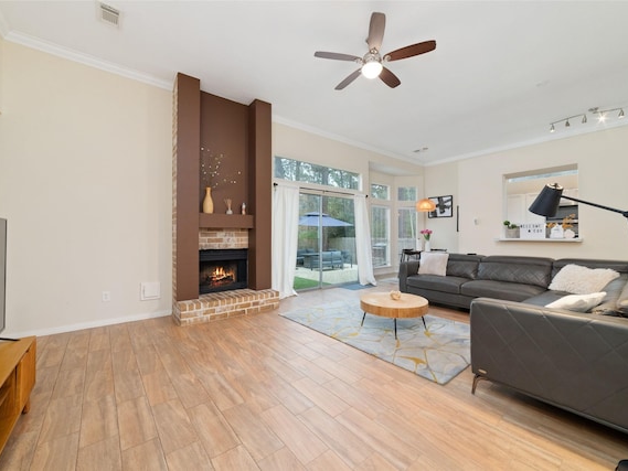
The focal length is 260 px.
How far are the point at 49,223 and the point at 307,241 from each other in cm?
380

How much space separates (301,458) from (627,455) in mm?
1748

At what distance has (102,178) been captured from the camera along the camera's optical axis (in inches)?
128

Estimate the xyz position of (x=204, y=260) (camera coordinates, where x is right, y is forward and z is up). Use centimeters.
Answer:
(-165, 393, -38)

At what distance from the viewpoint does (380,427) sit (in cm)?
161

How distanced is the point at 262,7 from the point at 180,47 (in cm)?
121

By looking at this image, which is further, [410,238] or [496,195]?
[410,238]

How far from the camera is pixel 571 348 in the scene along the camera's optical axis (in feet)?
5.07

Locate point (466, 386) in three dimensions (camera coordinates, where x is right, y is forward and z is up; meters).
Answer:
(1.20, 2.05, -1.19)

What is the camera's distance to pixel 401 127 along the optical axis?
5199mm

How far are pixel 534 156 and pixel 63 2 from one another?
767 centimetres

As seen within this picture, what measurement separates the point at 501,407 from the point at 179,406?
87.5 inches

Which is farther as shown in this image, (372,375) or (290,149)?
(290,149)

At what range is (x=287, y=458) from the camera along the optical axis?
4.54 ft

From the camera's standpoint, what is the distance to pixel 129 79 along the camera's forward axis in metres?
3.47

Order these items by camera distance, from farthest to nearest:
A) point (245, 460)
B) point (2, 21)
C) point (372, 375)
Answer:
point (2, 21)
point (372, 375)
point (245, 460)

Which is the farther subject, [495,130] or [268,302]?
[495,130]

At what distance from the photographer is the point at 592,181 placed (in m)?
4.81

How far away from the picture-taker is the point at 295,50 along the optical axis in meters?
3.03

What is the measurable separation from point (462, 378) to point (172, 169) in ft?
13.8

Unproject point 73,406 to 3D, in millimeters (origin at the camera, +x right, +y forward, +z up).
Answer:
(-1649, 1778, -1172)

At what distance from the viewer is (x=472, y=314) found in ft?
6.58

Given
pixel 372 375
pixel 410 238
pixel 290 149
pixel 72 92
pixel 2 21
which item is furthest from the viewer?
pixel 410 238
